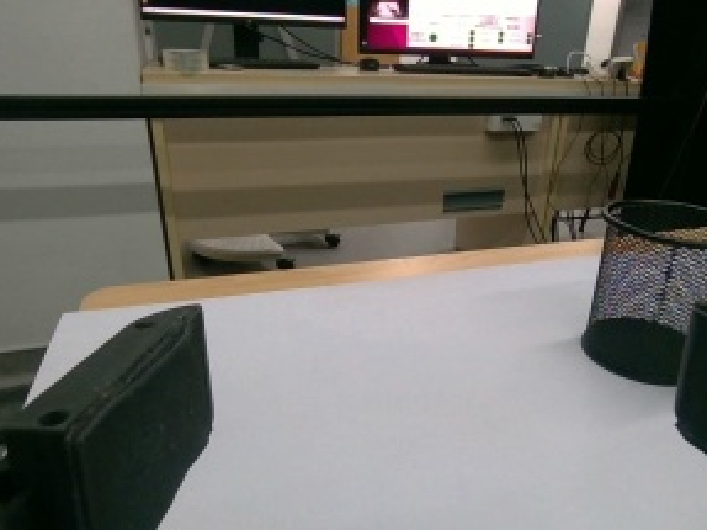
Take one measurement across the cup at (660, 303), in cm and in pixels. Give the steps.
True span ≈ 12.8 cm
Endpoints: (641, 381), (686, 202)
Apparent span = √((686 − 641)² + (381 − 202)²) = 185 px
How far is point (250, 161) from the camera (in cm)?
140.1
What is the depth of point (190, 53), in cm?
126.2
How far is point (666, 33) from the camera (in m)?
1.338
